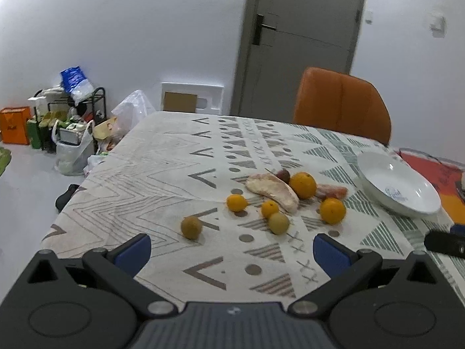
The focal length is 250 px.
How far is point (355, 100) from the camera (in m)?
0.90
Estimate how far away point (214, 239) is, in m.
0.28
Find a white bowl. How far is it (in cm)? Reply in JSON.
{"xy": [400, 188], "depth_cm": 44.6}
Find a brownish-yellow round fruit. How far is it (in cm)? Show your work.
Location: (302, 182)
Opposite edges: (295, 173), (312, 196)
Size in pixels = sqrt((312 - 295)^2 + (196 - 173)^2) = 29 px
Real size ≈ 4.3 cm
Depth = focal length * real size / size in pixels = 250 * 4.3 / 29 = 37.1 cm
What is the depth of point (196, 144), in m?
0.48
